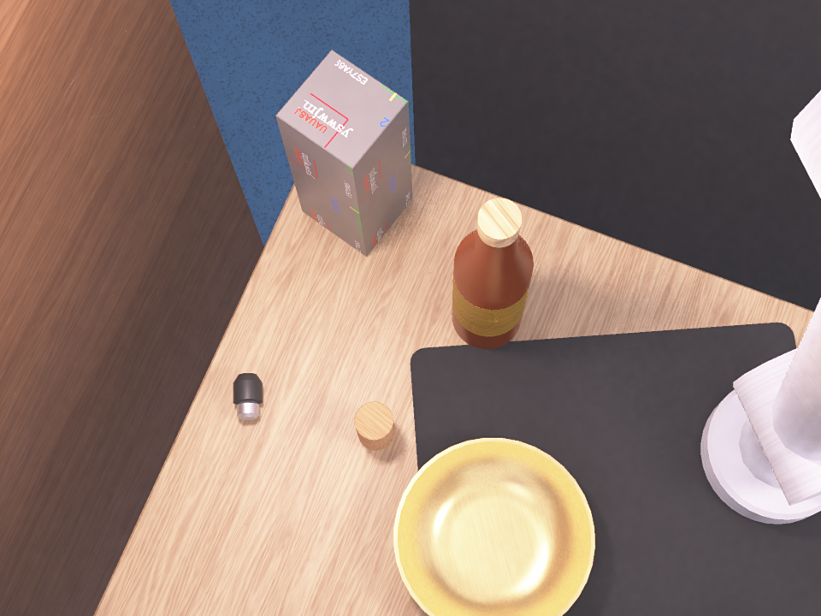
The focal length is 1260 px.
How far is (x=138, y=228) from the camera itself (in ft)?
3.784

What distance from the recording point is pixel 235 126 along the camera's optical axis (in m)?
2.133

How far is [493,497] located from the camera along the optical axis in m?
1.029

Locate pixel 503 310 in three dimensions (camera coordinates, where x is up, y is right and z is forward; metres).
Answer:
(-0.002, 0.071, 0.966)

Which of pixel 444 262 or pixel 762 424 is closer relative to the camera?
pixel 762 424

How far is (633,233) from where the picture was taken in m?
1.685

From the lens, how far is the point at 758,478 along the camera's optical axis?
3.270 ft

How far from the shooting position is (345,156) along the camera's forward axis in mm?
915

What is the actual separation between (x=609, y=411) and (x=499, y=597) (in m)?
0.180

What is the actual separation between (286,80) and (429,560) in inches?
51.63

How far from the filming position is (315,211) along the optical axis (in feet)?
3.547

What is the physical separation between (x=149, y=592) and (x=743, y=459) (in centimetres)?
48.9

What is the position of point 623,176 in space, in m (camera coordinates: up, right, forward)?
(0.160, 0.260, 1.535)

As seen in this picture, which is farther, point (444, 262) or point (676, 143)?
point (676, 143)

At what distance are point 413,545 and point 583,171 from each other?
700 millimetres

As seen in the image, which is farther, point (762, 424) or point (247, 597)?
point (247, 597)

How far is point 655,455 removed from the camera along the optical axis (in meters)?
1.040
